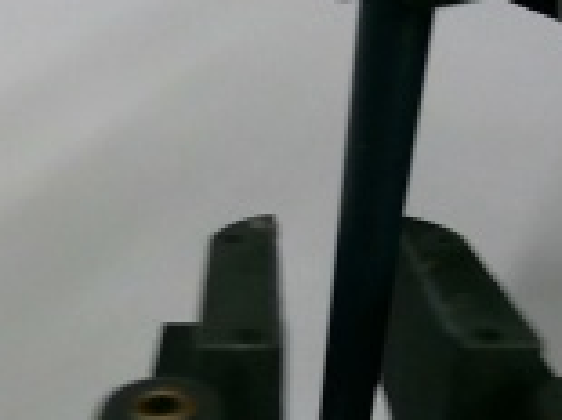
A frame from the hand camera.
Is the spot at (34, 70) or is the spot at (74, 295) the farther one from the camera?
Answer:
The spot at (34, 70)
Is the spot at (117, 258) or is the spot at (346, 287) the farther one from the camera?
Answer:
The spot at (117, 258)
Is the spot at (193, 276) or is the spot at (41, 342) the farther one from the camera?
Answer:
The spot at (193, 276)
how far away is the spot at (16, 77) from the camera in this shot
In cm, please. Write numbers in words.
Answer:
Thirty-three centimetres
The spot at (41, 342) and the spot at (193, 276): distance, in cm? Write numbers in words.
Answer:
Six centimetres
